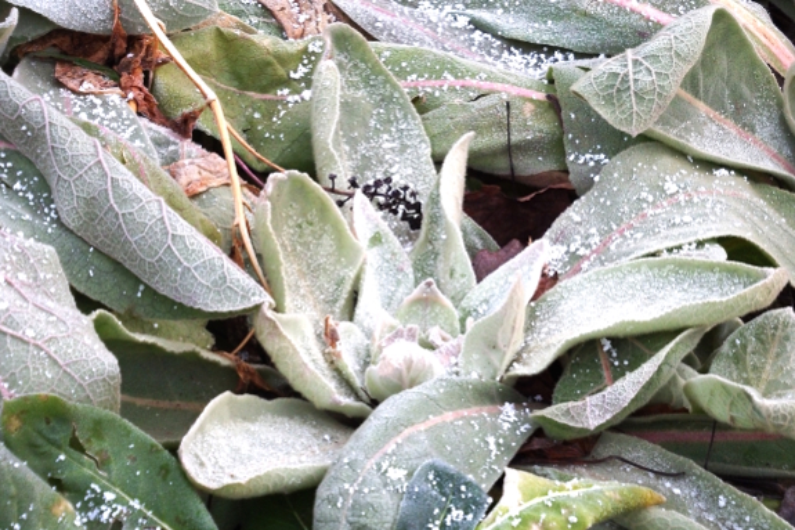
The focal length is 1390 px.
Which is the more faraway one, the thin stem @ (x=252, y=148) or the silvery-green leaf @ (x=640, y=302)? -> thin stem
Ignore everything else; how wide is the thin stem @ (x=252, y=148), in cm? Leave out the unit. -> 0.2
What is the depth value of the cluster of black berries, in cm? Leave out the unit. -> 58.5
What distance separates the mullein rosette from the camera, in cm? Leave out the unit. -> 55.7
